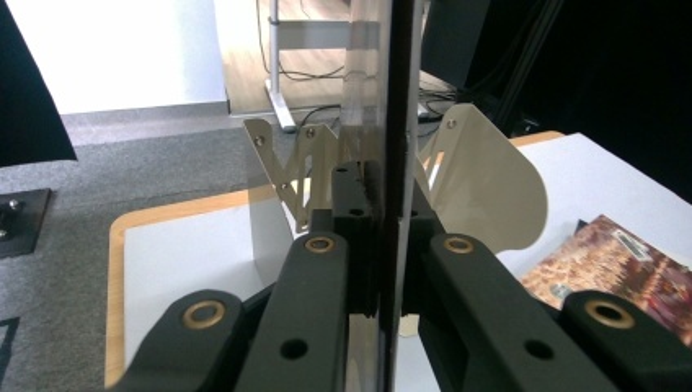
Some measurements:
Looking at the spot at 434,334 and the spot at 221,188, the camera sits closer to the spot at 434,334.
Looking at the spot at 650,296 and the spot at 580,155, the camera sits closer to the spot at 650,296.
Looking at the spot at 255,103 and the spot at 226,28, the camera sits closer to the spot at 255,103.
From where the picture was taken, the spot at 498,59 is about 1.81 metres away.
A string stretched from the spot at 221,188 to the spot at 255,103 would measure 0.67 metres.
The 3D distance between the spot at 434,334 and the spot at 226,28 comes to 2.88 metres.
